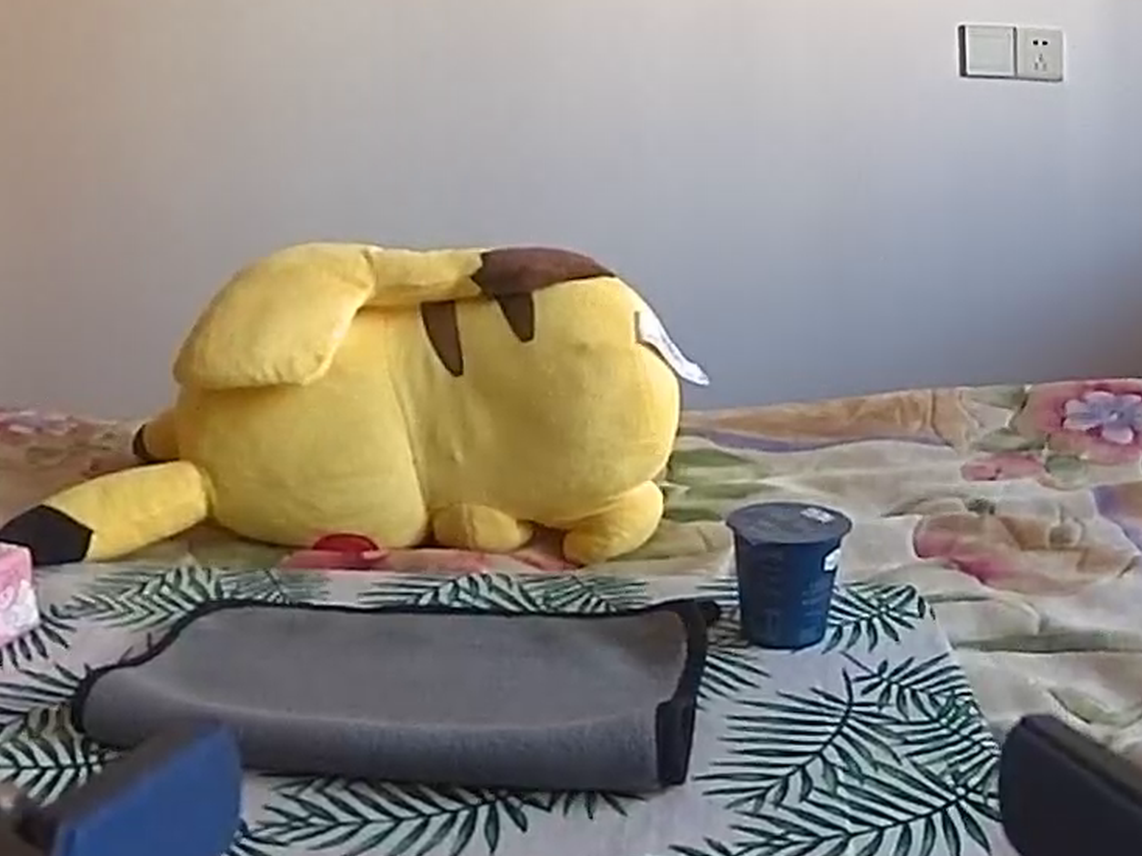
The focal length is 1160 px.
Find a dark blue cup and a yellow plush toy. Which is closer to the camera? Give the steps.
Dark blue cup: pixel (788, 548), depth ≈ 61.4 cm
Yellow plush toy: pixel (467, 400), depth ≈ 83.1 cm
Comparison: 61.4 < 83.1
Answer: dark blue cup
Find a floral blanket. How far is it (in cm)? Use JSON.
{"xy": [1099, 548], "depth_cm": 80.2}
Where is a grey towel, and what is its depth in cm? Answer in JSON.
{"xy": [389, 696], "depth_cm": 55.3}
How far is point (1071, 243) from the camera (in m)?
1.77
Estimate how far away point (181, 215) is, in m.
1.88
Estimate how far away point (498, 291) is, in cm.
85.1
